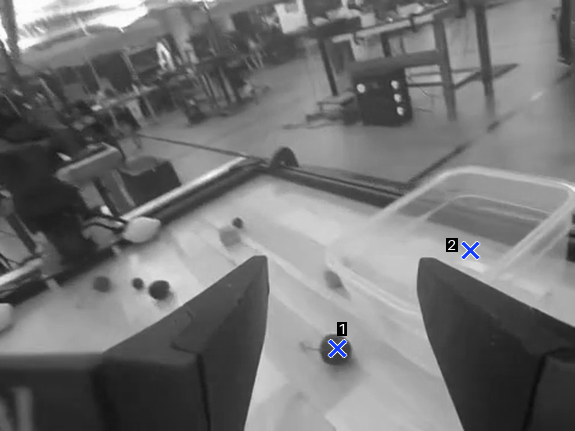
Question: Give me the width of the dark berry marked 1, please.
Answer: About 26 mm

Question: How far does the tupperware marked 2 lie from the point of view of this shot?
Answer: About 381 mm

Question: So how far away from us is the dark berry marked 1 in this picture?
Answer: About 308 mm

